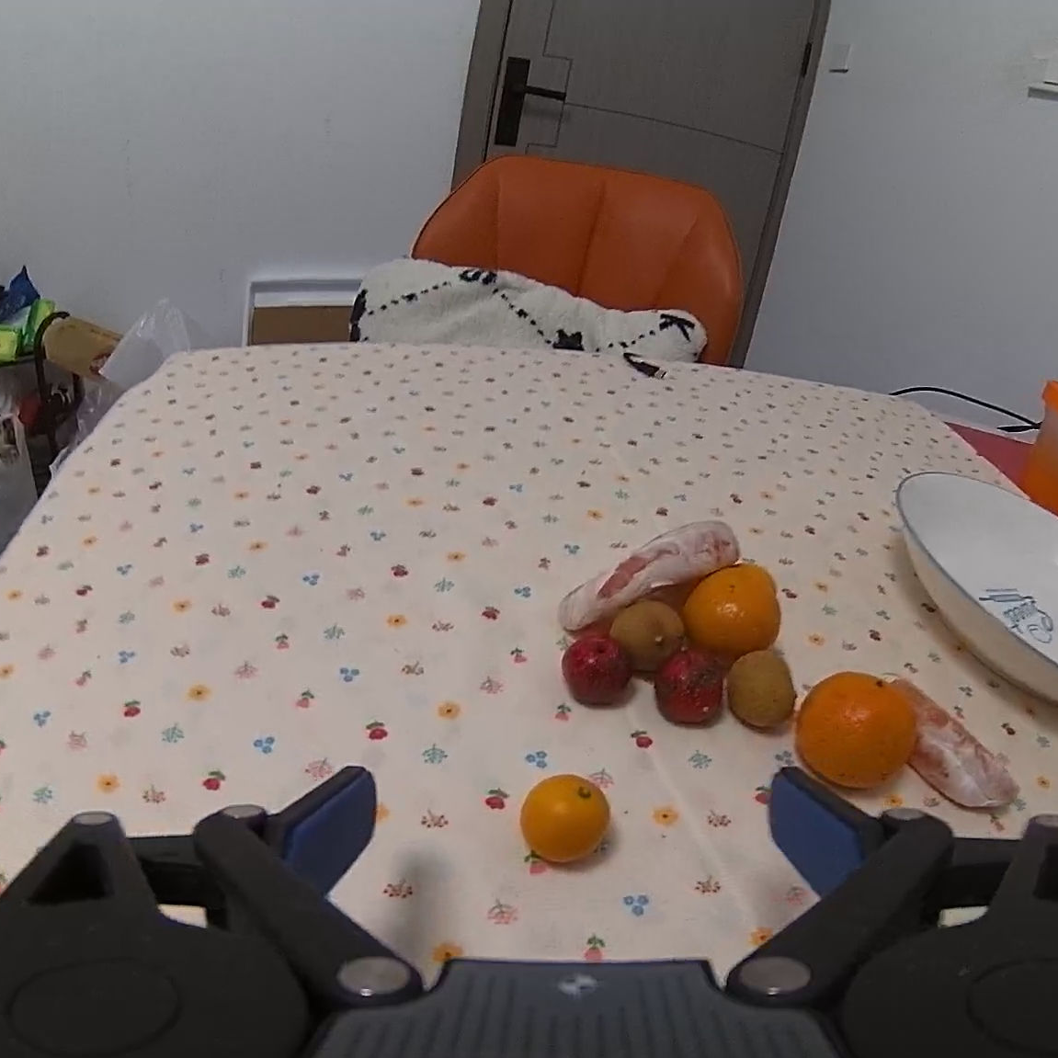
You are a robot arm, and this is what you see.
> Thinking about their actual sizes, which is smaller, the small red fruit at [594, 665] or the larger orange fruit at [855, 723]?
small red fruit
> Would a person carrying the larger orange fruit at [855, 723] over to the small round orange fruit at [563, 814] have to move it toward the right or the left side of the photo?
left
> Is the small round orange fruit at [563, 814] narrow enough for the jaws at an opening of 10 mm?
No.
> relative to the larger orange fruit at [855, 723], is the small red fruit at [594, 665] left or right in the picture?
left
